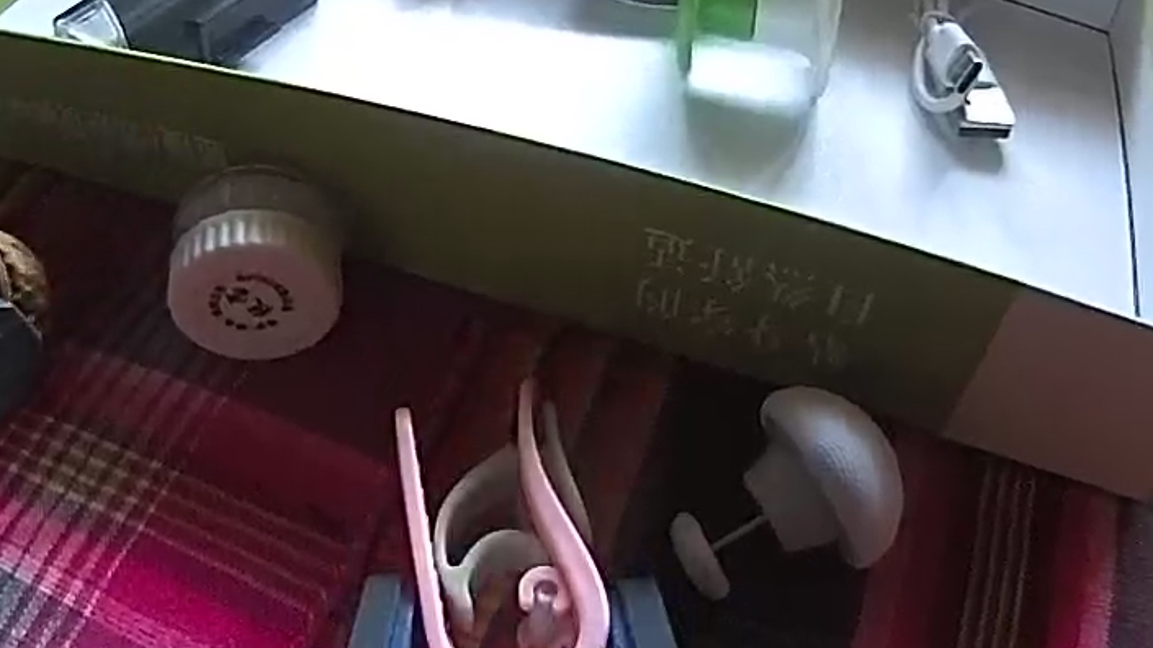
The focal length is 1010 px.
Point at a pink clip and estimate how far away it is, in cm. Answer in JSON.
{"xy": [565, 606], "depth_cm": 11.2}
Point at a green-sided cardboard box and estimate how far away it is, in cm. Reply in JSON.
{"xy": [1037, 297], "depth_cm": 11.6}
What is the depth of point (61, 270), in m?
0.17
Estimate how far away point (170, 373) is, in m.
0.16
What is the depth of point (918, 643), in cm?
12.5
